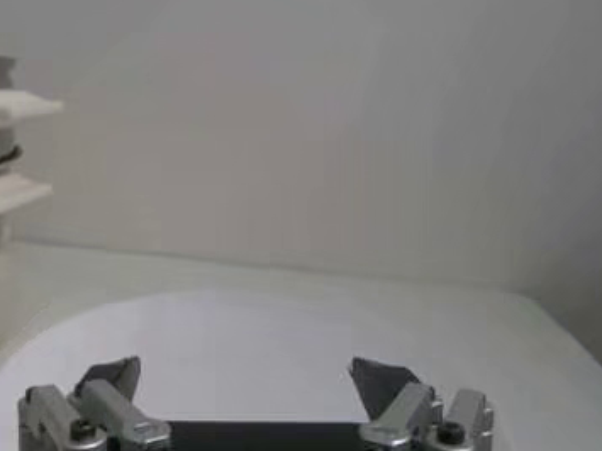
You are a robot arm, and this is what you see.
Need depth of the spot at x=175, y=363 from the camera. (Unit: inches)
It's about 16.2 in away.
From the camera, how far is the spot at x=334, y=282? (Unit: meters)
Somewhere near 0.631 m.
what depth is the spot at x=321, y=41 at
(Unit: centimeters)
59.1 cm from the camera.
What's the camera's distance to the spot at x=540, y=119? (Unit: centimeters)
Estimated at 60.9 cm.
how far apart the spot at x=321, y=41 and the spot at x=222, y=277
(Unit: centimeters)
About 27.2 cm, straight-line.
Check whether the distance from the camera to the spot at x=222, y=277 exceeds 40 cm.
yes
